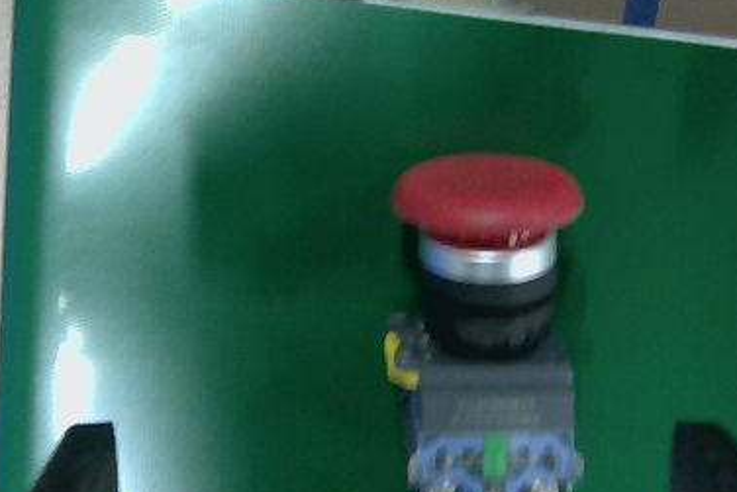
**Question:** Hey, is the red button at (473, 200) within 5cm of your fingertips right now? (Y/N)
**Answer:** N

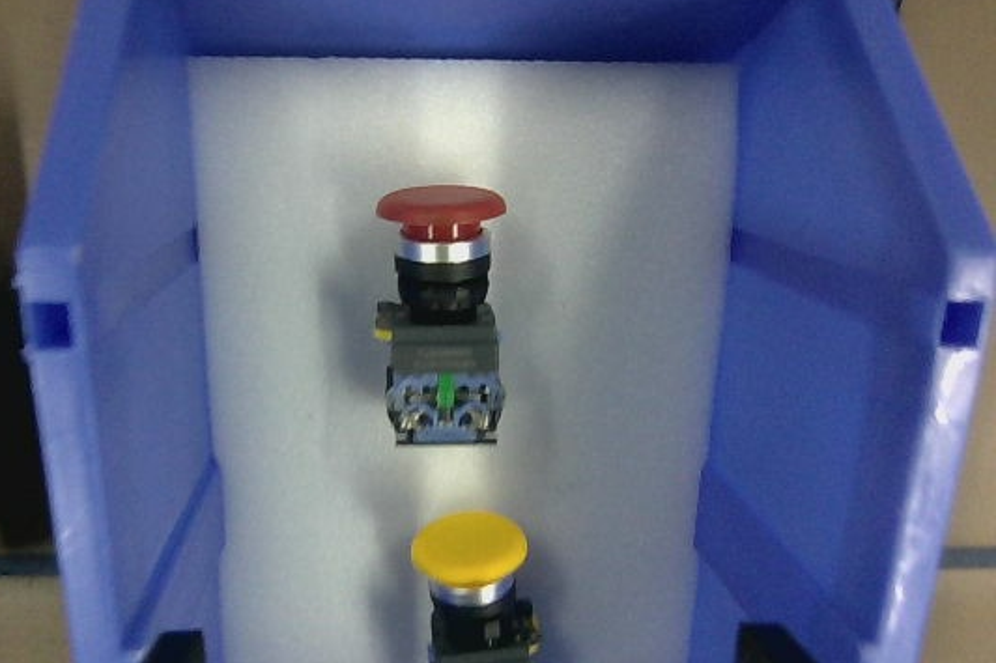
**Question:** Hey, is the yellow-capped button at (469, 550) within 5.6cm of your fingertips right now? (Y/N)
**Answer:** N

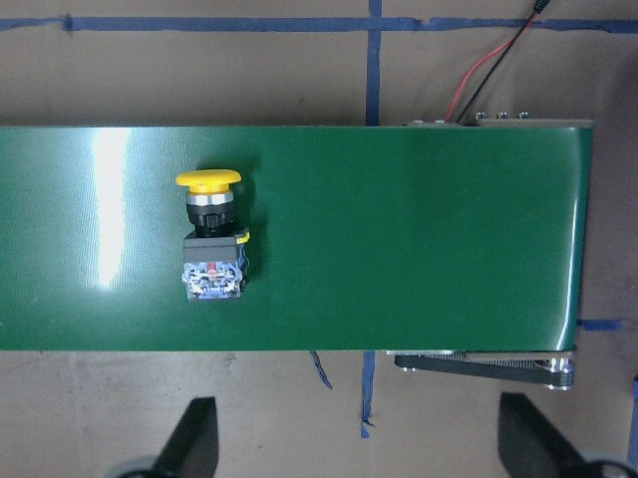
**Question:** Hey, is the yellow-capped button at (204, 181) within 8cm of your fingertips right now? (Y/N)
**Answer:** N

